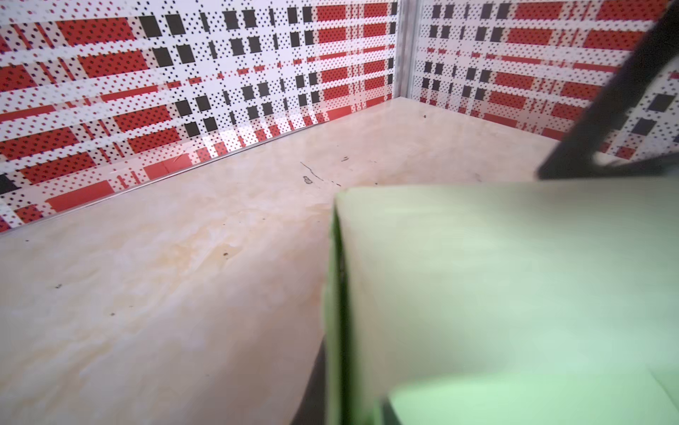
- the point at (300, 276)-the point at (207, 44) closer to camera: the point at (300, 276)
- dist the point at (300, 336) to the point at (207, 44): 16.5 inches
- lens-to-point at (169, 17) distance: 13.0 inches
- farther item, the point at (300, 336) vs the point at (176, 35): the point at (176, 35)
- greater camera distance (the point at (95, 374), the point at (104, 175)): the point at (104, 175)
